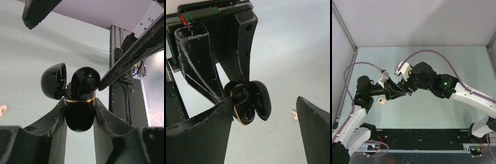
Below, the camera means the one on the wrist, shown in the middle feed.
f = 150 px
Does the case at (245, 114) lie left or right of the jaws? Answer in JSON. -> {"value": "left"}
